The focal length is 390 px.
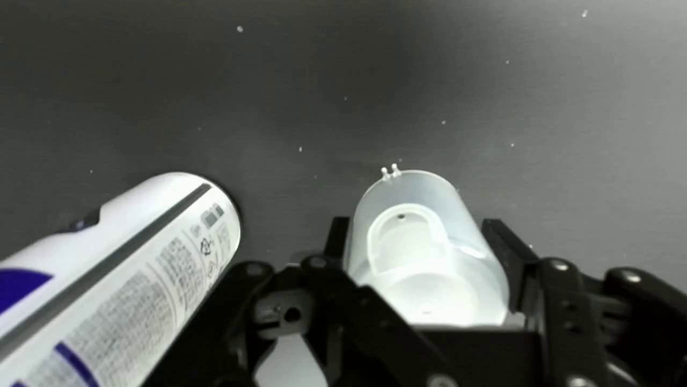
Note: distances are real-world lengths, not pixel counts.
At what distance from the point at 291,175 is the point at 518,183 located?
0.380 ft

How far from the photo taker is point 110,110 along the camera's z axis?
19.2 centimetres

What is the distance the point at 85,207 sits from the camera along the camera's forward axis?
0.218 m

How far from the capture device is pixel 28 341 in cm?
10.1

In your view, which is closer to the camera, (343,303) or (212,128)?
(343,303)

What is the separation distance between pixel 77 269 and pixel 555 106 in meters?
0.201

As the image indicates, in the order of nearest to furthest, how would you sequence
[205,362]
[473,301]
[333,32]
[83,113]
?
[205,362], [473,301], [333,32], [83,113]

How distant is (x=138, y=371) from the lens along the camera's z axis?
0.121 metres

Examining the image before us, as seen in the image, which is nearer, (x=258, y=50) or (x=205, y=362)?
(x=205, y=362)

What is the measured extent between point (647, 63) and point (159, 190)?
0.226 m

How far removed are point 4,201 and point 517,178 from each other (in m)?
0.278

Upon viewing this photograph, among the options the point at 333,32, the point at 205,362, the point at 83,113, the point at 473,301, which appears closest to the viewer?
the point at 205,362

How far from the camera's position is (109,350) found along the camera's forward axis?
113 millimetres

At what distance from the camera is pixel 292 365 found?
0.264m

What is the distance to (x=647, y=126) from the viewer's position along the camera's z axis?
18.5 cm

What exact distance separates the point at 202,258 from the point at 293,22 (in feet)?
0.357

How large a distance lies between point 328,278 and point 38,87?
0.177 metres

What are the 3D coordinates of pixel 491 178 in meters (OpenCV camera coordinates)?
(0.074, -0.009, 0.200)

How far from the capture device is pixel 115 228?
0.479 ft

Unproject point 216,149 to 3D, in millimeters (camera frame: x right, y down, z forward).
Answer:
(-65, -23, 199)

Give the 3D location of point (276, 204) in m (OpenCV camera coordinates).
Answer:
(-0.037, 0.005, 0.212)

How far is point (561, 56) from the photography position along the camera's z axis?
0.172m
